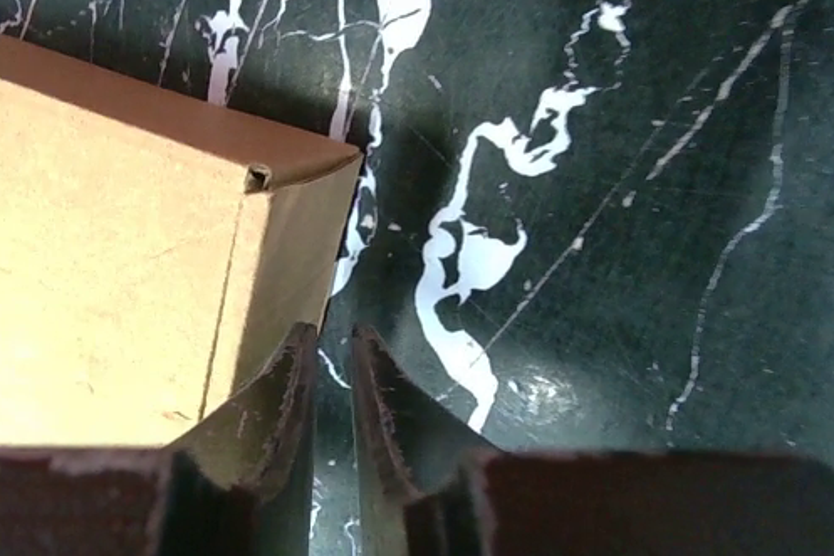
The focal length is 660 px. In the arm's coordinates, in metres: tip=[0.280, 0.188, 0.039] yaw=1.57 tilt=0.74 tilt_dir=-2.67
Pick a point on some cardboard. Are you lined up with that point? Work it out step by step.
Cardboard: pixel (56, 249)
Where the gripper would land if lowered vertically: (378, 309)
Gap right in the picture ≈ -0.053 m
Gap up in the picture ≈ 0.023 m
Picture right, in the arm's axes = (cos(yaw), sin(yaw)) = (cos(1.57), sin(1.57)) = (0.001, 1.000)
Picture up, in the arm's axes = (-sin(yaw), cos(yaw)) = (-1.000, 0.001)
Move = gap right · picture right + gap up · picture up = -0.053 · (0.001, 1.000) + 0.023 · (-1.000, 0.001) = (-0.023, -0.053) m
Target = tip + move = (0.280, 0.188) + (-0.023, -0.053) = (0.257, 0.135) m
Distance to move = √((-0.023)² + (-0.053)²) = 0.058 m
Lined up (within 0.02 m)? 0.058 ≥ 0.02, so no
